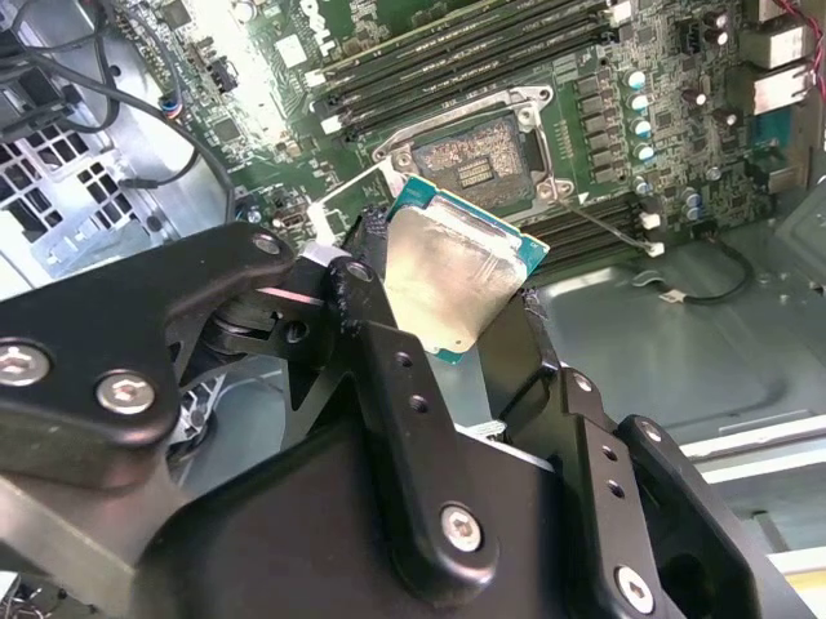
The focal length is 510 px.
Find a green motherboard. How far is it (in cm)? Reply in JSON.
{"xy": [546, 110], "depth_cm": 27.3}
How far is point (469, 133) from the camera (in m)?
0.280
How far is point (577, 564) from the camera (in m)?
0.070
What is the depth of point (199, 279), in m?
0.085
